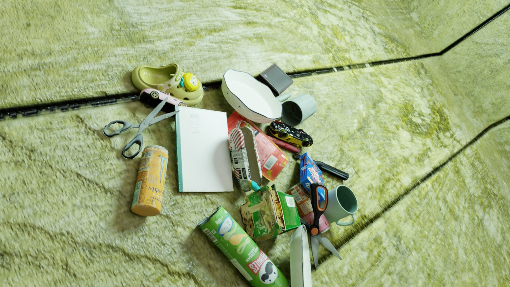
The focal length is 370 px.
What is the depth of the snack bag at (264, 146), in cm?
99.8
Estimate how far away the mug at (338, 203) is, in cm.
103.2
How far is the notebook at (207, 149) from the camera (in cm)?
89.4
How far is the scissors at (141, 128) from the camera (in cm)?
82.7
